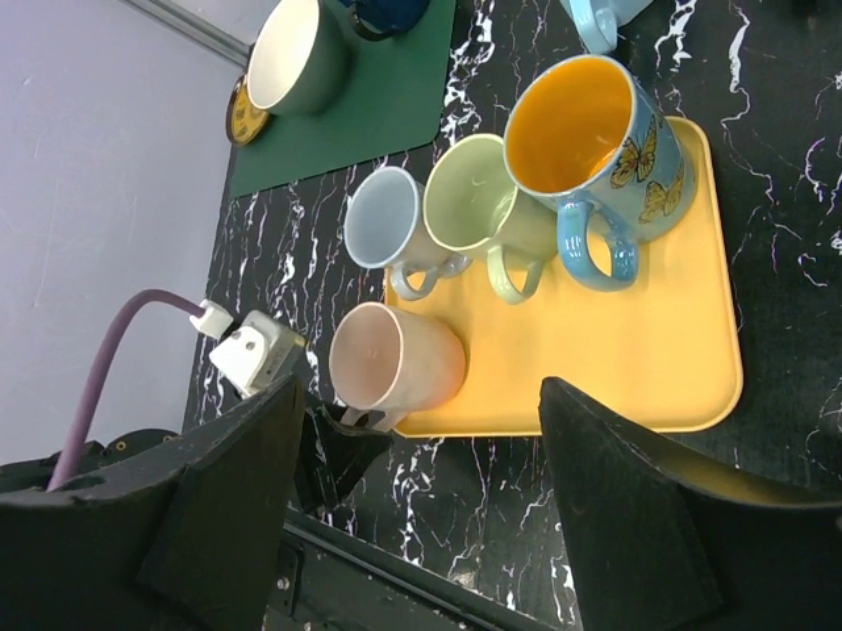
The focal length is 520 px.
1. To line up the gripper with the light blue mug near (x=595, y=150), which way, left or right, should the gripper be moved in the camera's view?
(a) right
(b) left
(a)
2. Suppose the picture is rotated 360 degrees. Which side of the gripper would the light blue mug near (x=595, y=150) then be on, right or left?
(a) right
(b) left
(a)
